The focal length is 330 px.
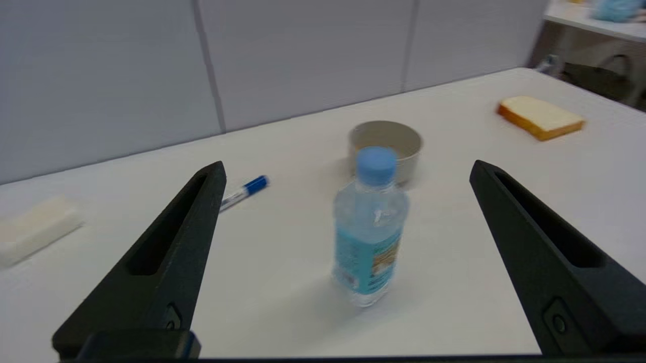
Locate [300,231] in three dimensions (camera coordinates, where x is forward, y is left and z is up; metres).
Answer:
(0.427, 0.037, -0.060)

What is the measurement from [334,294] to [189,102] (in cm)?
40.9

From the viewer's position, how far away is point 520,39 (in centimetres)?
79.7

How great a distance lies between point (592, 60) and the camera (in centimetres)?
178.4

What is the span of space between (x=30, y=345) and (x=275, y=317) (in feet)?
0.79

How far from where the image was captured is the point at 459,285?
0.36m

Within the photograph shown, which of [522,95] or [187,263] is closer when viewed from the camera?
[187,263]

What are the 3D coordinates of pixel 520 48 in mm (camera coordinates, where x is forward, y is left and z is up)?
(814, -485, 348)

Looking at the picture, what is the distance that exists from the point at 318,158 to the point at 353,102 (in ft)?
0.70

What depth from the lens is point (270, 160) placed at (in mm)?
547

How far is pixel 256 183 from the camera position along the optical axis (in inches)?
18.93

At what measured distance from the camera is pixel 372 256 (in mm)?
289

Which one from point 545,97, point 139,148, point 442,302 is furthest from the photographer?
point 545,97

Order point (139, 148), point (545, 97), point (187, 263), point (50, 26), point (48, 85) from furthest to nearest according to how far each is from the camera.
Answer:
point (545, 97) → point (139, 148) → point (48, 85) → point (50, 26) → point (187, 263)

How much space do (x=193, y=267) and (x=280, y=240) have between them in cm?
33.3

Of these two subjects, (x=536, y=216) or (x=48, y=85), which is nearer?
(x=536, y=216)

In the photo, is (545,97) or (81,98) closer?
(81,98)

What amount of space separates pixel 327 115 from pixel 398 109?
14.9 cm

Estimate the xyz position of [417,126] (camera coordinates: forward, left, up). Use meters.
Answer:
(0.625, -0.172, 0.115)

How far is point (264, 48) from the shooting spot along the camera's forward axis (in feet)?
1.81

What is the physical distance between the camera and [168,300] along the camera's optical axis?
72 millimetres

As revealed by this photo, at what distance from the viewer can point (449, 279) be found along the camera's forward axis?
370 millimetres

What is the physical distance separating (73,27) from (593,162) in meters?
0.80
